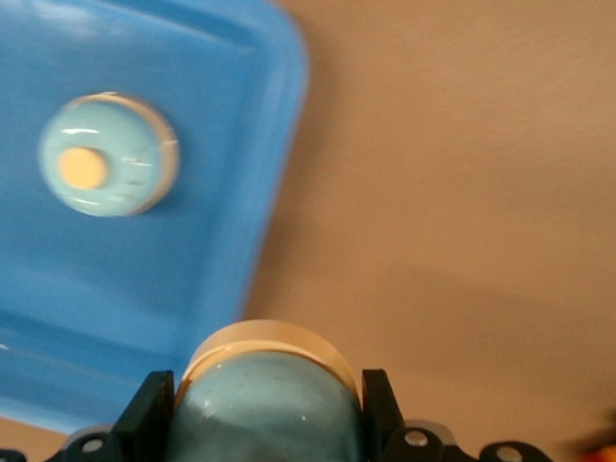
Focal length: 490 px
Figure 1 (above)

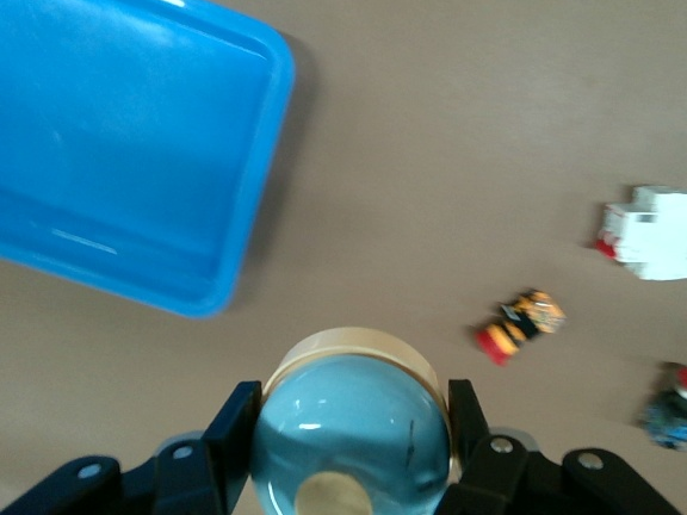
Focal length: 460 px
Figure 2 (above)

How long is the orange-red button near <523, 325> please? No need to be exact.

About 78 millimetres.

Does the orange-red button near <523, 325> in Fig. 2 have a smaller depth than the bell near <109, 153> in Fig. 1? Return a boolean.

False

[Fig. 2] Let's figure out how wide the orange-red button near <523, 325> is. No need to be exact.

About 37 millimetres.

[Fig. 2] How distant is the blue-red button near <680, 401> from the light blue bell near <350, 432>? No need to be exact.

About 449 millimetres.

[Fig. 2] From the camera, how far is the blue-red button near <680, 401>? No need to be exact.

About 441 millimetres.

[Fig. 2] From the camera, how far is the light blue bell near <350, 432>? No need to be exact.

About 121 millimetres.

